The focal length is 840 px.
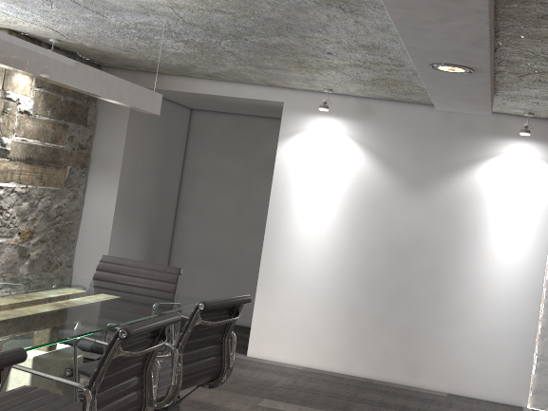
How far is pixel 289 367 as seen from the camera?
6.49m

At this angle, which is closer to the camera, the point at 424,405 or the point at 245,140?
the point at 424,405

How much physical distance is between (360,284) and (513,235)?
4.00 ft

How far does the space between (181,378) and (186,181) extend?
16.5 feet

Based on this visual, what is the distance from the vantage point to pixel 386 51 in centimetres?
450

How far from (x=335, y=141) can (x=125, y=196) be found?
188 centimetres

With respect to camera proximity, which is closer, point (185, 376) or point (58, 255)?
point (185, 376)

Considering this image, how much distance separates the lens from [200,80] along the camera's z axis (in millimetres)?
6879

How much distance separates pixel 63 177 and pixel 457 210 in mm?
3077

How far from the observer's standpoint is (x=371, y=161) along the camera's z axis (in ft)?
21.3

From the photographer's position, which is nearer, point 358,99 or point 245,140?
point 358,99

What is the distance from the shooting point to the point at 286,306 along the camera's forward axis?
665 cm

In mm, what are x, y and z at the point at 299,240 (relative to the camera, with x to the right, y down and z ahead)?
(204, 275, 6639)

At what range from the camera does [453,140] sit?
20.8 feet

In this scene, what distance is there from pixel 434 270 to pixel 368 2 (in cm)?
329

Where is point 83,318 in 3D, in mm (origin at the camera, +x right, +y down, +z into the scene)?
(-750, 444, 3404)

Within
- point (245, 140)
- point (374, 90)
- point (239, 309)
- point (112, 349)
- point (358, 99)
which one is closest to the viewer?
point (112, 349)

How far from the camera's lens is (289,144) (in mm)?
6676

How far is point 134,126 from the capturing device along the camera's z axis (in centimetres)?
716

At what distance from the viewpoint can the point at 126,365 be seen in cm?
288

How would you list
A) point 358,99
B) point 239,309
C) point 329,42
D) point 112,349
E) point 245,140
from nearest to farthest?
point 112,349, point 239,309, point 329,42, point 358,99, point 245,140

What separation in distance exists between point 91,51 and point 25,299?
3.07 metres

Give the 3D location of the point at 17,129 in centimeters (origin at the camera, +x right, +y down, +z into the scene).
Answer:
(-179, -53, 602)
